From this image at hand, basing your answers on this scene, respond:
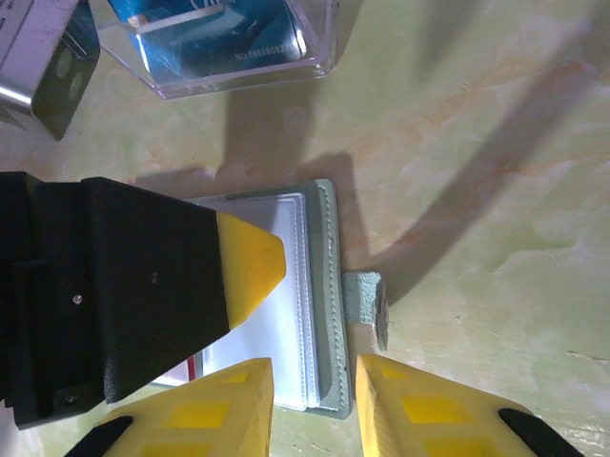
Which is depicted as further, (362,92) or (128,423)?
(362,92)

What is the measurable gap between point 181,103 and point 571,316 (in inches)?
7.89

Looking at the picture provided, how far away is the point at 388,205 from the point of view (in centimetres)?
15.2

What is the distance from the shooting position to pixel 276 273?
0.430ft

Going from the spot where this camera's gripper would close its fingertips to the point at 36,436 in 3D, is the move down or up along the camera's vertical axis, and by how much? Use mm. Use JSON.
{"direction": "down", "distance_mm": 123}

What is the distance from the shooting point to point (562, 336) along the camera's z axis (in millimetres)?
126

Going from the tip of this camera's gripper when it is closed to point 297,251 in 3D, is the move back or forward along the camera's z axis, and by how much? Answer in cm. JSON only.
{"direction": "forward", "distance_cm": 6.8}

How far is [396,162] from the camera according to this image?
0.491 ft

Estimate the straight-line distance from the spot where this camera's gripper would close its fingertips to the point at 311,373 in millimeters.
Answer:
74

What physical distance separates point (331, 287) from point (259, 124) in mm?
84

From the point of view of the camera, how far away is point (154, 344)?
0.098m

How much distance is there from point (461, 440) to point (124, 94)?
239 millimetres

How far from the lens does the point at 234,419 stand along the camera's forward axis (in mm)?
63

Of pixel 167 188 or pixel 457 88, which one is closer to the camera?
pixel 457 88

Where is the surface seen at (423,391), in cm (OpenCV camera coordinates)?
(2.2, 3.1, 7.1)

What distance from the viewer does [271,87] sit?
17.4 centimetres

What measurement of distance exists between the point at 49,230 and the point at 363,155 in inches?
4.45

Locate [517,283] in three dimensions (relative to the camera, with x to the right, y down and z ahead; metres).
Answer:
(0.075, 0.019, 0.132)

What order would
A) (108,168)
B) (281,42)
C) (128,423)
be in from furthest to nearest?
(108,168) > (281,42) > (128,423)

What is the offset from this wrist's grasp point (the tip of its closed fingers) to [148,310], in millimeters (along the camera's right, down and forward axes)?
(-44, -15, 5)

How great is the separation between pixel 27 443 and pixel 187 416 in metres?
0.320

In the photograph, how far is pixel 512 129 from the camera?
13.1 centimetres

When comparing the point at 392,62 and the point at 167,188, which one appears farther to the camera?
the point at 167,188

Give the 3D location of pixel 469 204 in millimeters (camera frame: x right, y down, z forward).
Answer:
(60, -9, 138)

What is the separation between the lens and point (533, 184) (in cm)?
12.8

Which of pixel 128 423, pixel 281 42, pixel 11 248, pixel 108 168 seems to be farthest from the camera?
pixel 108 168
